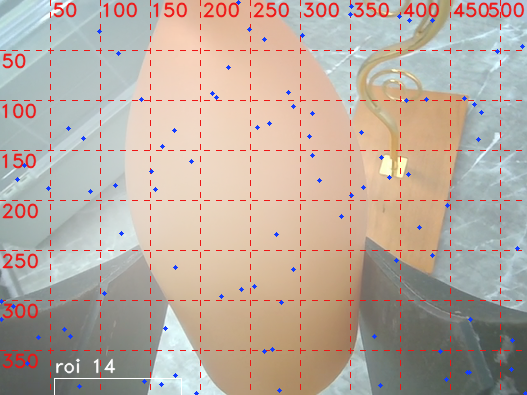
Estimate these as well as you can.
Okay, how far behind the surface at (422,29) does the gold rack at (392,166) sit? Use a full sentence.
The gold rack at (392,166) is farther from the camera than the surface at (422,29) by 16.4 cm.
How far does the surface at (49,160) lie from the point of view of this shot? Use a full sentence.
Seen from the camera, the surface at (49,160) lies at a depth of 40.9 cm.
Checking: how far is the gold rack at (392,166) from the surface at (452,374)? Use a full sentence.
The gold rack at (392,166) and the surface at (452,374) sit about 34.1 cm from each other.
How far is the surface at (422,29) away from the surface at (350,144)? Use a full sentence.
The distance of the surface at (422,29) from the surface at (350,144) is about 17.1 cm.
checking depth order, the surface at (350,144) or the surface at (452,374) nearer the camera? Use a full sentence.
From the camera's viewpoint, the closer of the surface at (350,144) and the surface at (452,374) is the surface at (452,374).
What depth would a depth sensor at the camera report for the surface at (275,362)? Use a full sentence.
From the lens, the surface at (275,362) is about 10.0 cm away.
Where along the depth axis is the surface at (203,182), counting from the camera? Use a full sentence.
Judging by eye, the surface at (203,182) is 7.8 cm from the camera.
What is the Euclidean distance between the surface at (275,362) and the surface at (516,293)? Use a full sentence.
Between the surface at (275,362) and the surface at (516,293), the distance is 31.7 cm.
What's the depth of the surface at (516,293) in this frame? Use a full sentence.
The surface at (516,293) appears at a camera distance of 31.6 cm.
